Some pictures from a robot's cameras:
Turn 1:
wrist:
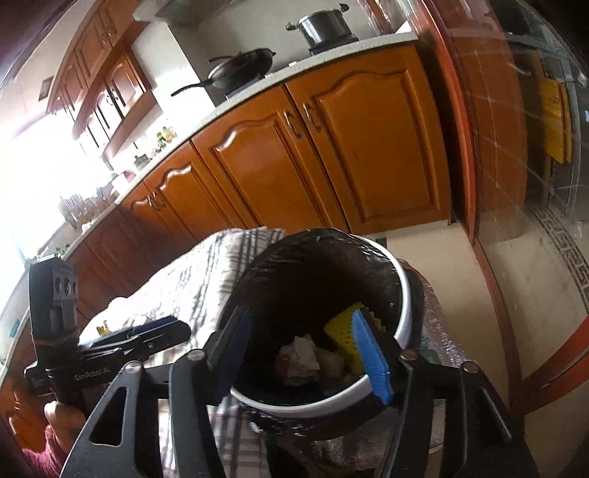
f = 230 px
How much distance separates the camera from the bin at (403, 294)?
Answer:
Roughly 16.6 cm.
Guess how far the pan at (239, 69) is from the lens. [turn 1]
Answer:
Roughly 70.8 cm.
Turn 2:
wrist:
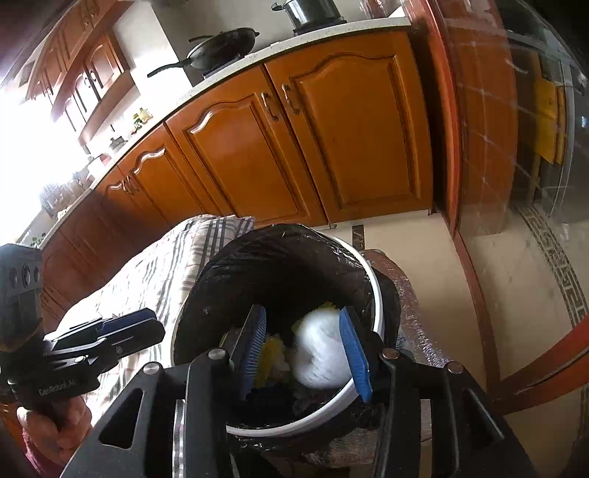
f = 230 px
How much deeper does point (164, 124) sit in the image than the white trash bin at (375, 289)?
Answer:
Roughly 51.9 cm.
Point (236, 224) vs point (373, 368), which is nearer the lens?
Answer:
Point (373, 368).
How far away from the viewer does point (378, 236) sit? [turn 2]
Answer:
Roughly 87.9 cm.
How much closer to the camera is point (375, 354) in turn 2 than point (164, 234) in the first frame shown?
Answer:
113.7 cm.
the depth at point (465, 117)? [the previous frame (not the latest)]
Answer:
Roughly 45.0 cm.
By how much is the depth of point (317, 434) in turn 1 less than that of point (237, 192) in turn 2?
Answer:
76.5 cm.
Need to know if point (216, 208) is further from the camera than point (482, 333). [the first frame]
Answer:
Yes.
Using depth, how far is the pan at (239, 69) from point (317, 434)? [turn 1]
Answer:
Roughly 110.4 cm.
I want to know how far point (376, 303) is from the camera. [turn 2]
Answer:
Roughly 14.9 cm.
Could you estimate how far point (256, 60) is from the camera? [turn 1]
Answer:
Roughly 69.9 cm.
